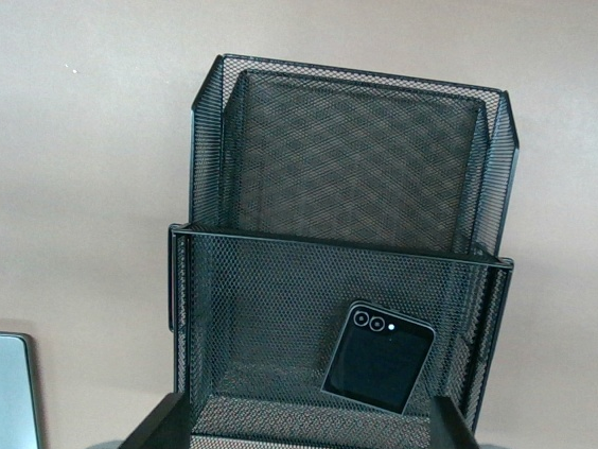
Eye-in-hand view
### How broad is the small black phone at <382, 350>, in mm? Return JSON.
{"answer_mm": 71}

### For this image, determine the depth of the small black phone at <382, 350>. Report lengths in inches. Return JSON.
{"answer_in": 12.9}

